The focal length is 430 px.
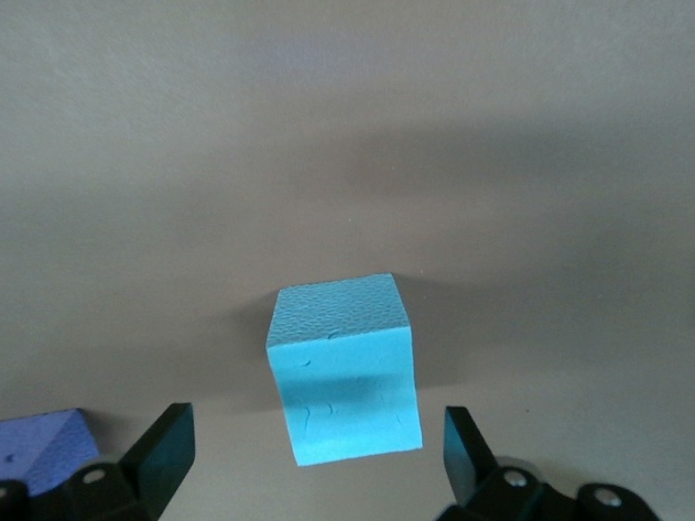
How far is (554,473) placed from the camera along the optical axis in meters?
0.276

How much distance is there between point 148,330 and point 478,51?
21.7 cm

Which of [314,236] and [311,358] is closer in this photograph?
[311,358]

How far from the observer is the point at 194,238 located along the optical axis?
0.704 ft

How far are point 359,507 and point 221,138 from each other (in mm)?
245

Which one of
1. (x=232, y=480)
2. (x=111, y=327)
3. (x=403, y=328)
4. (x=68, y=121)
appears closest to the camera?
(x=403, y=328)

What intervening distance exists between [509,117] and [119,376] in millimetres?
248

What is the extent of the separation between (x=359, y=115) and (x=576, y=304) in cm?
15.7

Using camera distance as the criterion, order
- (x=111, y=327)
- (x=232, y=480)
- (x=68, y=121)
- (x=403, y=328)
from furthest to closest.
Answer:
(x=232, y=480) → (x=111, y=327) → (x=68, y=121) → (x=403, y=328)

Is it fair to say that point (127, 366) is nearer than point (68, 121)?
No

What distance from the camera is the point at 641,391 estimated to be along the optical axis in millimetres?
257

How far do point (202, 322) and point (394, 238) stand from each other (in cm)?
11.3

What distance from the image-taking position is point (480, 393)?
0.830 feet

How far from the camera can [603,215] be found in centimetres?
21.8

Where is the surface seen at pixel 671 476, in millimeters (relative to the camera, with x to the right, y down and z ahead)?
(216, 144, 281)

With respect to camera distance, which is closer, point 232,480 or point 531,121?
point 531,121

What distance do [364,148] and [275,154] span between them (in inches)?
1.65

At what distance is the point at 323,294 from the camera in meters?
0.213

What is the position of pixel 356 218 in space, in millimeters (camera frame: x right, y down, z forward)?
(4, -21, 214)

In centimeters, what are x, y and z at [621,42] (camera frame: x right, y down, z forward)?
(12.4, -9.9, 19.0)

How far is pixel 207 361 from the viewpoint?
239 mm

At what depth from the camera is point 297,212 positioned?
0.696ft

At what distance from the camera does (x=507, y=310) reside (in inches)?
9.23
